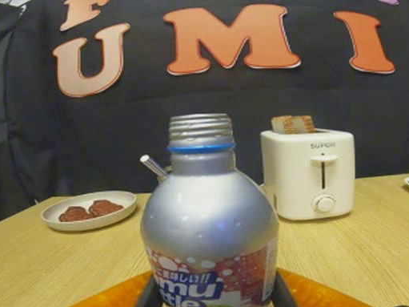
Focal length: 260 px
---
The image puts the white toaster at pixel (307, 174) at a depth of 37.1 cm.
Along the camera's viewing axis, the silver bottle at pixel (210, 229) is 9.7 cm out.
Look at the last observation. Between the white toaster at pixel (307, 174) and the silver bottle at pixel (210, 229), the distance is 31.3 cm.
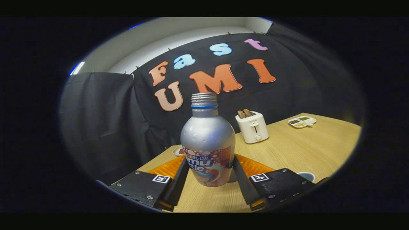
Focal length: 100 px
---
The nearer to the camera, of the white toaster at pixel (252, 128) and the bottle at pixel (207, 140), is the bottle.
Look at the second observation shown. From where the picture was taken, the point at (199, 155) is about 10.5 cm away.
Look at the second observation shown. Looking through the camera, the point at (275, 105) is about 70.5 cm away.
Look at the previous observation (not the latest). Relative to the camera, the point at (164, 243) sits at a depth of 10.1 cm.
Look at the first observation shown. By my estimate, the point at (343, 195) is 36.2 cm from the camera.
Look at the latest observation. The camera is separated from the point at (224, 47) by 69.9 cm.
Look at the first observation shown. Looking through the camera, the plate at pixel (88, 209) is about 51.3 cm away.
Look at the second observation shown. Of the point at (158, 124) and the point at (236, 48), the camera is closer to the point at (236, 48).
